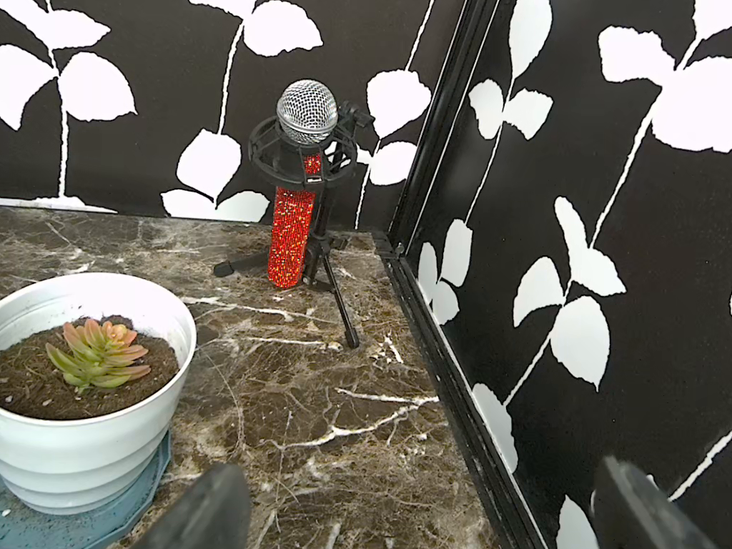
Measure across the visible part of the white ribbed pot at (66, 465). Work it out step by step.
Physical size ≈ 14.9 cm
Edges: (54, 278), (122, 490)
Apparent size = √((122 - 54)² + (490 - 278)²) = 223 px
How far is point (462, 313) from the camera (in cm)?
66.3
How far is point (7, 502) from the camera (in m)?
0.33
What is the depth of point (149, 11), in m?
0.53
